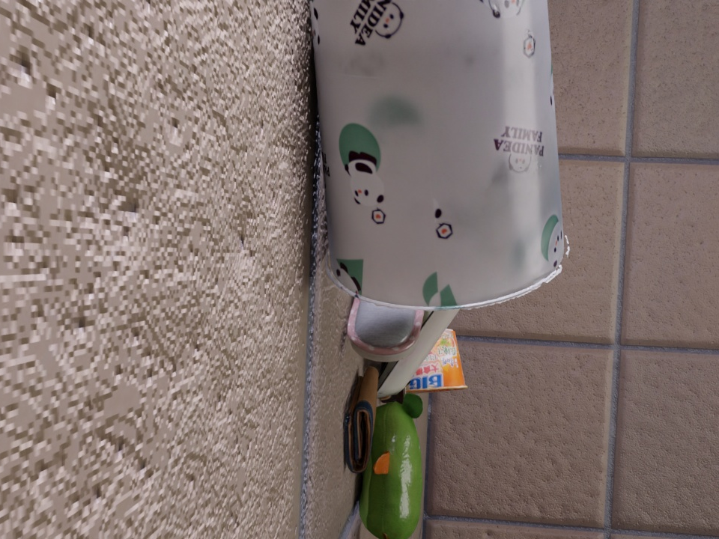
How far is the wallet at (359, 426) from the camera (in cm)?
86.5
